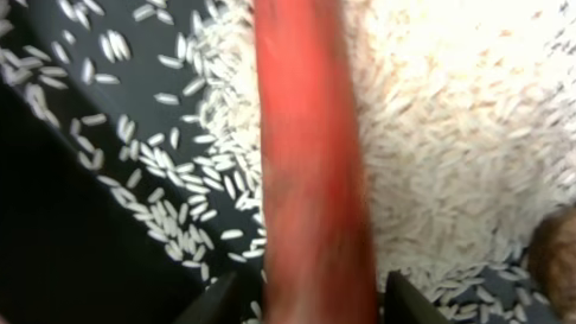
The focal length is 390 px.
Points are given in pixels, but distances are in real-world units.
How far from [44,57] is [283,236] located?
0.294 feet

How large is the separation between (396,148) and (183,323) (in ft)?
0.213

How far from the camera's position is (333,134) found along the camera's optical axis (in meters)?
0.071

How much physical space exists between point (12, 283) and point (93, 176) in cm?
3.6

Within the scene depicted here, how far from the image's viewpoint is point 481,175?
99mm

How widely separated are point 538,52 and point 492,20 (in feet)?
0.047

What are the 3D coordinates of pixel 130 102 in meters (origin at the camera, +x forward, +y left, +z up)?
(0.111, 0.044, 0.017)

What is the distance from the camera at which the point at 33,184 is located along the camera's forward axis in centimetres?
11.4

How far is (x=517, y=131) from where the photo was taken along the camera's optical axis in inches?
3.74

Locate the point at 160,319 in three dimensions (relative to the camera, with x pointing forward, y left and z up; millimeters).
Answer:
(114, 37, -46)

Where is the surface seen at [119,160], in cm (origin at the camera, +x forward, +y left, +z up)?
(11.7, 4.9, 0.0)

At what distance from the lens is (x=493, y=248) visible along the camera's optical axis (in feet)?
0.342

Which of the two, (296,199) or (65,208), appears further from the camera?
(65,208)

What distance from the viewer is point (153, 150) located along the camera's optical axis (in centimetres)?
11.4

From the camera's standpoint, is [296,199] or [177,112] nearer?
[296,199]

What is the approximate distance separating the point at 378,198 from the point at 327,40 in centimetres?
4.9

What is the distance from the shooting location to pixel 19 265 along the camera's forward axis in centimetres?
9.8

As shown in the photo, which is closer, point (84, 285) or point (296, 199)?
point (296, 199)

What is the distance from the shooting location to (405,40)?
9.3cm

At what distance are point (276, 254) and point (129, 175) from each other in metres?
0.064

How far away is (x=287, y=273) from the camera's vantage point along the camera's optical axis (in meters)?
0.072
